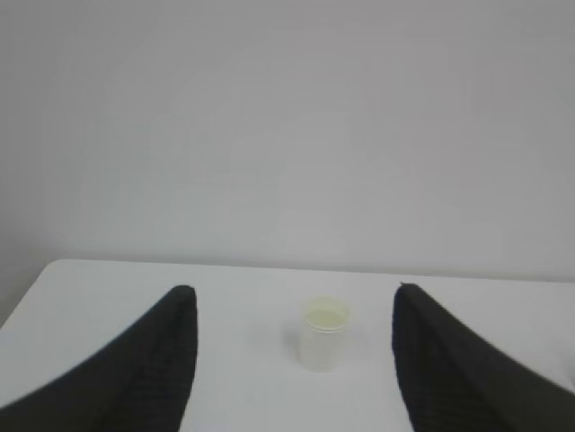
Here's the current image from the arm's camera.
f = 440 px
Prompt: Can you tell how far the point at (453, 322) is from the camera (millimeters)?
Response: 96

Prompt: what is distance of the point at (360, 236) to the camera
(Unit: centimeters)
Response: 67.4

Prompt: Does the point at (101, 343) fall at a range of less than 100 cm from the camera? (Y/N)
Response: Y

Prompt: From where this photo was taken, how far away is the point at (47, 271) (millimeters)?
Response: 641

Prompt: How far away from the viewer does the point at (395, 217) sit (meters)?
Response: 0.660

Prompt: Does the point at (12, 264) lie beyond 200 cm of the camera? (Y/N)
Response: N

